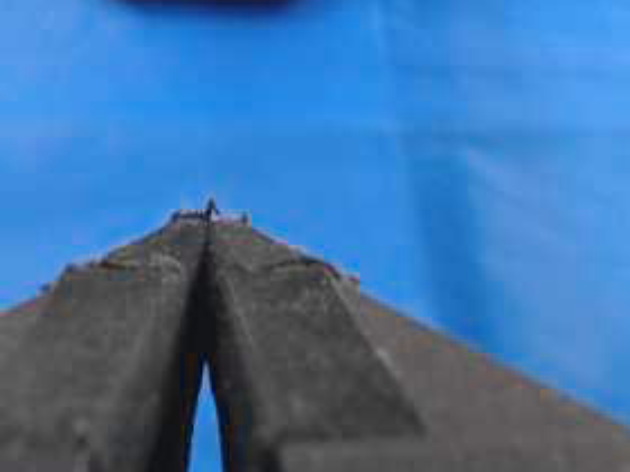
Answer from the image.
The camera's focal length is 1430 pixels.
Query: How far off is the surface at x=442, y=122 from whoever took this picture?
Result: Roughly 664 millimeters.
Query: How far from the camera would you say the surface at x=282, y=39 is?
Result: Roughly 715 millimeters.
Query: What distance separates the surface at x=338, y=73 from the camera?
Result: Roughly 694 millimeters.
Query: Please compute the straight-line distance between the surface at x=334, y=88 and the surface at x=338, y=73.
Result: Roughly 15 millimeters.
Query: How far away does the surface at x=111, y=167 sit from the point where this was shot?
Result: Roughly 624 millimeters.
